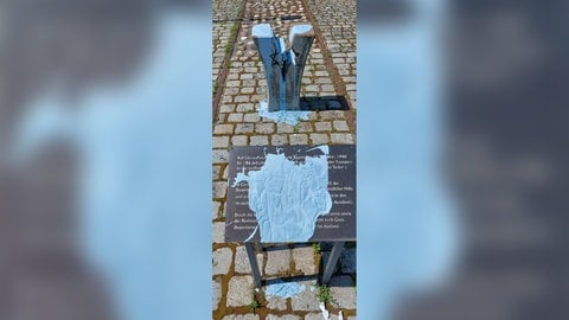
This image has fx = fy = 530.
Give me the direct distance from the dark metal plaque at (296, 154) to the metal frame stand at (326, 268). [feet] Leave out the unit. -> 3.5
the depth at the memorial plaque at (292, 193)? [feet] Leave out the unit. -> 7.4
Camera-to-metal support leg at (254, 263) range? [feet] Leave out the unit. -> 9.9
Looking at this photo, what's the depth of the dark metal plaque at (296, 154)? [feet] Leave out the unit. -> 7.6
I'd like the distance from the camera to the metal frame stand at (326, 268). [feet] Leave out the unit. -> 10.2
